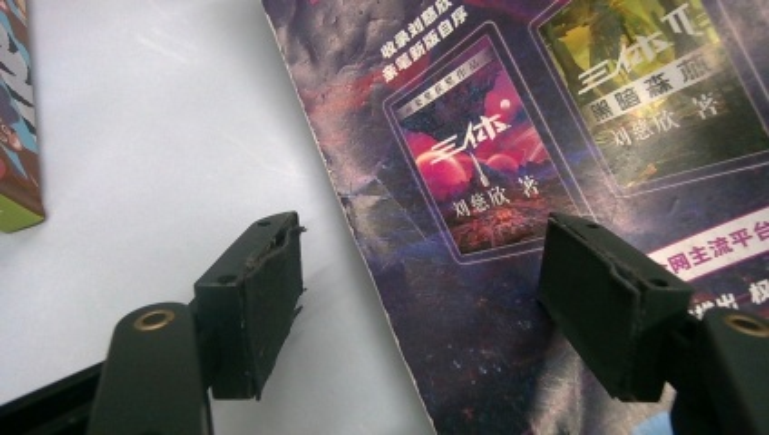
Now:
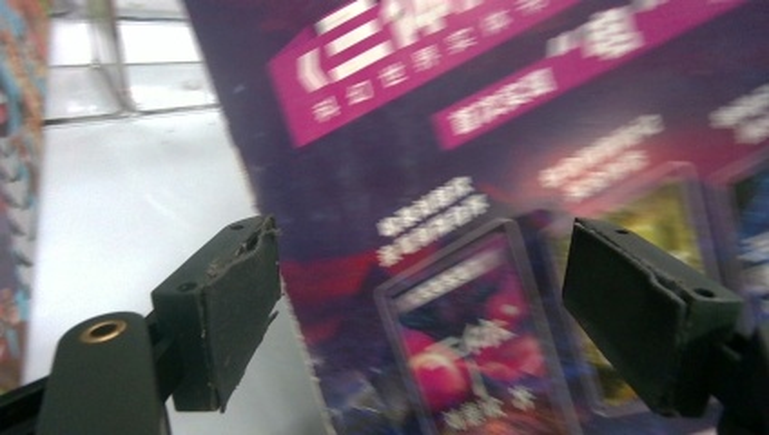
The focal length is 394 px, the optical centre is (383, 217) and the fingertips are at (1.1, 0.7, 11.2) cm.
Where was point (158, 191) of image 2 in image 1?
[149, 31]
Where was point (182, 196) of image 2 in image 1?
[177, 33]
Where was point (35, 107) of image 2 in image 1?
out of view
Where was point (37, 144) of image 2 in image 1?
out of view
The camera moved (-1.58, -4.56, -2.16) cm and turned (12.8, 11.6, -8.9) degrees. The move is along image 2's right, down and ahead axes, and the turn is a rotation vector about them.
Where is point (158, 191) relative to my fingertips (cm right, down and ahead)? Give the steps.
Same point in image 1: (149, 31)
Lens distortion: small
Without the rotation = (149, 31) rotated by (-12.8, -11.6, 8.9) degrees = (83, 71)
Disparity in y = 71 - 191 = -120 px
Pixels from centre = 71 - 217 = -146 px
Depth = (focal length × move down - pixels from centre × move ahead) / disparity = (394 × (-4.56) - (-146) × (-2.16)) / (-120) = (-1796.64 - 315.36) / (-120) = -2112 / (-120) = 17.6 cm
Right of the camera = (x - centre x) × depth / focal length = (158 - 383) × 17.6 / 394 = -10.1 cm
Down from the camera = (y - centre y) × depth / focal length = (191 - 217) × 17.6 / 394 = -1.2 cm
Offset = (right, down, depth) - fingertips = (-10.1, -1.2, 17.6) - (1.1, 0.7, 11.2) = (-11.2, -1.9, 6.4) cm
Between the fingers? no
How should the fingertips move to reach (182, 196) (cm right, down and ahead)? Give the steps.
Same point in image 1: (177, 33)
Lens distortion: small
Without the rotation = (177, 33) rotated by (-12.8, -11.6, 8.9) degrees = (114, 80)
Disparity in y = 80 - 196 = -116 px
Pixels from centre = 80 - 217 = -137 px
Depth = (focal length × move down - pixels from centre × move ahead) / disparity = (394 × (-4.56) - (-137) × (-2.16)) / (-116) = (-1796.64 - 295.92) / (-116) = -2092.56 / (-116) = 18.0 cm
Right of the camera = (x - centre x) × depth / focal length = (182 - 383) × 18.0 / 394 = -9.2 cm
Down from the camera = (y - centre y) × depth / focal length = (196 - 217) × 18.0 / 394 = -1.0 cm
Offset = (right, down, depth) - fingertips = (-9.2, -1.0, 18.0) - (1.1, 0.7, 11.2) = (-10.3, -1.7, 6.8) cm
Between the fingers? no
